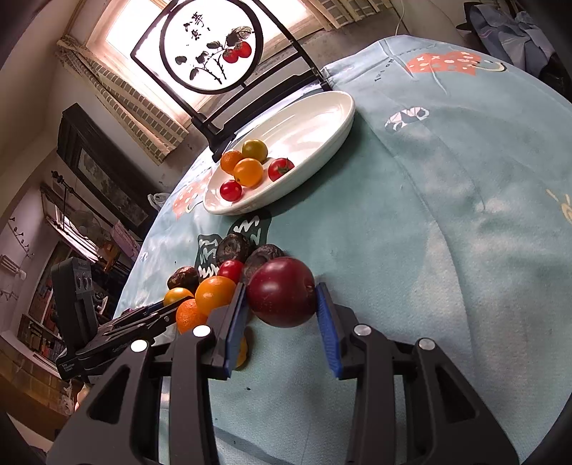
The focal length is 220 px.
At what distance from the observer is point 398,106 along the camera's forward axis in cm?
18.3

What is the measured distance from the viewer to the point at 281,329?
0.473 feet

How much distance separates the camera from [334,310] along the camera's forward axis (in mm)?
93

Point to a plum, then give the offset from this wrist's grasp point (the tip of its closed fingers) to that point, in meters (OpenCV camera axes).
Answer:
(282, 292), offset (-0.001, -0.007, -0.019)

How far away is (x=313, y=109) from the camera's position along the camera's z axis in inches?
12.36

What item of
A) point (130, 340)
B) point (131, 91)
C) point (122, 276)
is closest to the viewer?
point (130, 340)

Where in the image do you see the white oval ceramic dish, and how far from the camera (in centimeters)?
(322, 118), 29.1 centimeters

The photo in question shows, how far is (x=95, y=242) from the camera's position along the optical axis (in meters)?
2.109

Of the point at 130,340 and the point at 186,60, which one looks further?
the point at 186,60

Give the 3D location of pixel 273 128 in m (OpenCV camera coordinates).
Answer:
(-0.018, -0.193, 0.371)

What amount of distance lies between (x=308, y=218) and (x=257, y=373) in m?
0.135

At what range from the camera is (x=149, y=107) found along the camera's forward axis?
977mm

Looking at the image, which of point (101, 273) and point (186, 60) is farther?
point (101, 273)

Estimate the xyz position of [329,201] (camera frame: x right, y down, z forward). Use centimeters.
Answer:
(4.1, -2.9, 19.0)

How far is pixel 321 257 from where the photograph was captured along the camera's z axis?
6.26 inches

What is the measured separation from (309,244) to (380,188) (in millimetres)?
73

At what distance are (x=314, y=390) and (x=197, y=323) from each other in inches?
4.24

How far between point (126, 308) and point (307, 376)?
18.78 inches

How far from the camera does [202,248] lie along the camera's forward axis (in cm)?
28.0
